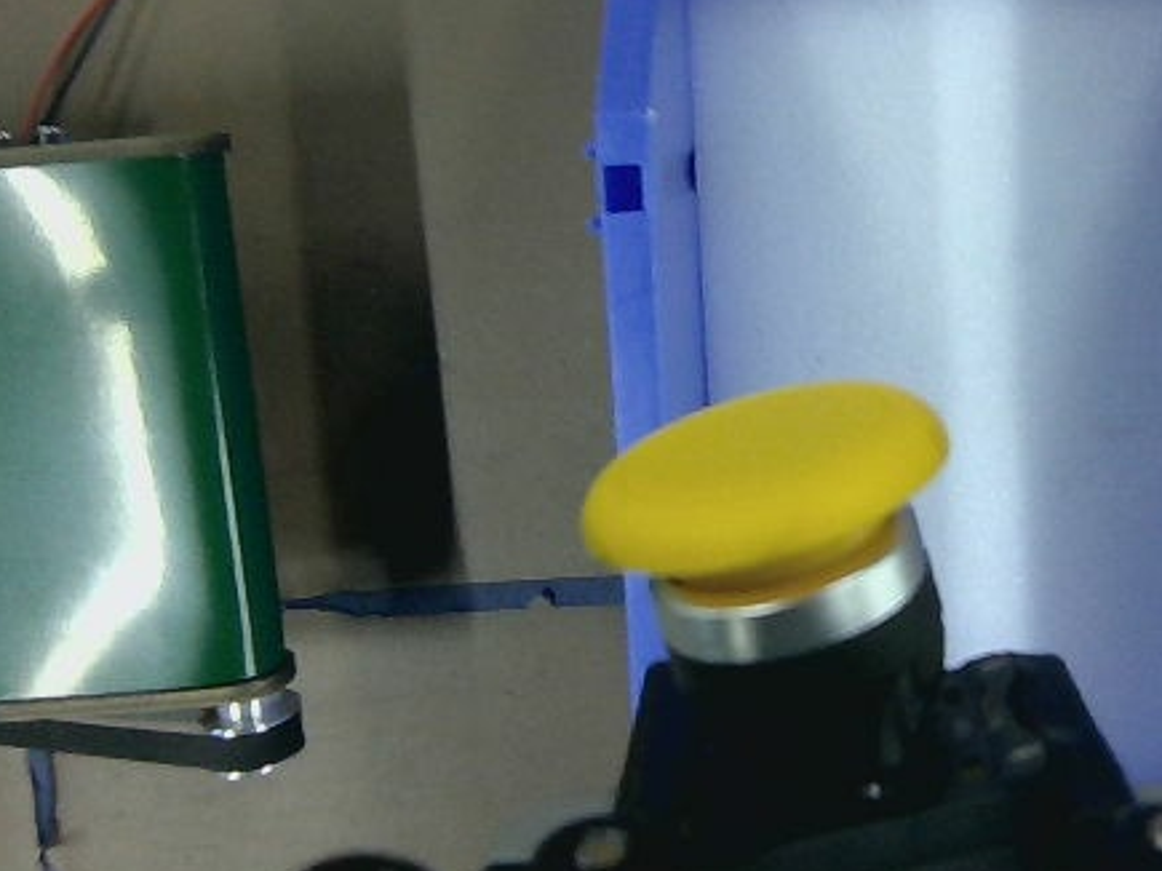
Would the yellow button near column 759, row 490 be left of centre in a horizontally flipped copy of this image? yes
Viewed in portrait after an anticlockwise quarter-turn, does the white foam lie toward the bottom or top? top
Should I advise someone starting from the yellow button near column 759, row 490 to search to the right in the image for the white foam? yes
